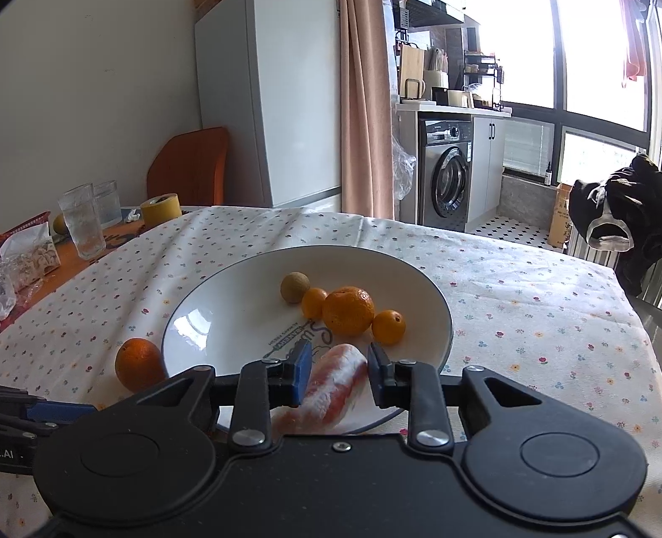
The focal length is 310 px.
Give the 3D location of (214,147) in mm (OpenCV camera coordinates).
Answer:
(-436, -454, 1056)

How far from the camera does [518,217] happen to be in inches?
91.48

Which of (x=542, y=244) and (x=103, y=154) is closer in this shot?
(x=103, y=154)

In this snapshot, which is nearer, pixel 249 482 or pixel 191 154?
pixel 249 482

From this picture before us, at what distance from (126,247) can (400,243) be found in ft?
1.38

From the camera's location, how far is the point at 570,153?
1858 millimetres

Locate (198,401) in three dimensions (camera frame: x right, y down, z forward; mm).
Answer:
(-34, 34, 70)

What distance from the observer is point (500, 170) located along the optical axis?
7.391ft

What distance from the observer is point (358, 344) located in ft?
0.76

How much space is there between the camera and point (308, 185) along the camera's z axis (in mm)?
1130

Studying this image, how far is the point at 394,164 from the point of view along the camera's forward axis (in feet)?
4.40

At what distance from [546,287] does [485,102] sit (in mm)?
2441

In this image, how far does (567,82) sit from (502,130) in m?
0.75

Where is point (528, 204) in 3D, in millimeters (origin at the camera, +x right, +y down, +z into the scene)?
(1646, -546, 2209)

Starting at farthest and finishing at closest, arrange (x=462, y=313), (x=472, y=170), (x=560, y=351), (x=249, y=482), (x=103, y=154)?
(x=472, y=170), (x=103, y=154), (x=462, y=313), (x=560, y=351), (x=249, y=482)

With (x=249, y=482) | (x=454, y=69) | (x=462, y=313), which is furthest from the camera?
(x=454, y=69)

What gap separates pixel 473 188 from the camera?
78.36 inches

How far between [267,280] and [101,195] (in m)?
0.56

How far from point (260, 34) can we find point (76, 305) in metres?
0.93

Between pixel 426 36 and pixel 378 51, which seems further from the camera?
pixel 426 36

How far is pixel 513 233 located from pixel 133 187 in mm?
2463

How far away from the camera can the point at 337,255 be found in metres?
0.30

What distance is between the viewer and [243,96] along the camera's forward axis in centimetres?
93.3
